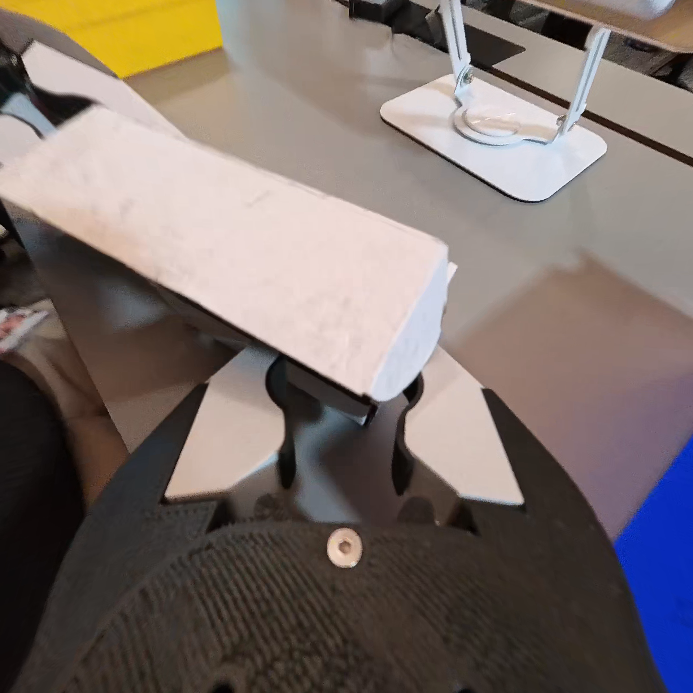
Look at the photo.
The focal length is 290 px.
From the lens, the spot at pixel (x=190, y=55) is about 40.2cm away.
From the lens, the spot at pixel (x=392, y=263) is about 8.2cm away.
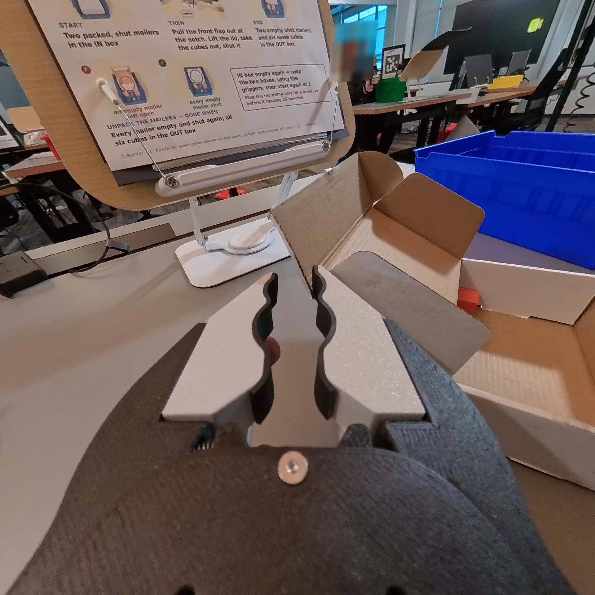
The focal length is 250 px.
From the lens, the spot at pixel (x=20, y=384) is about 24.5cm away.
From the lens, the spot at pixel (x=515, y=350) is about 21.9cm away.
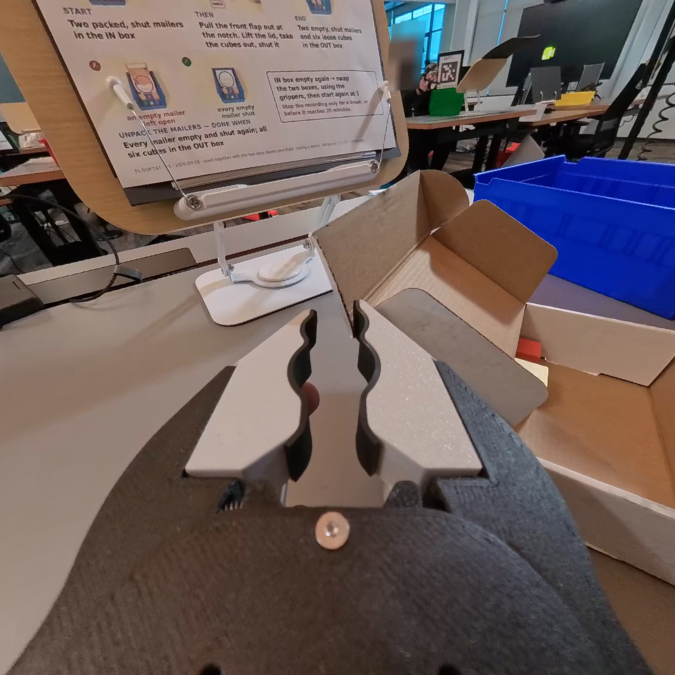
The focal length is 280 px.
From the lens, the spot at pixel (x=59, y=560) is about 16.6cm away.
From the lens, the spot at pixel (x=508, y=365) is about 13.5cm away.
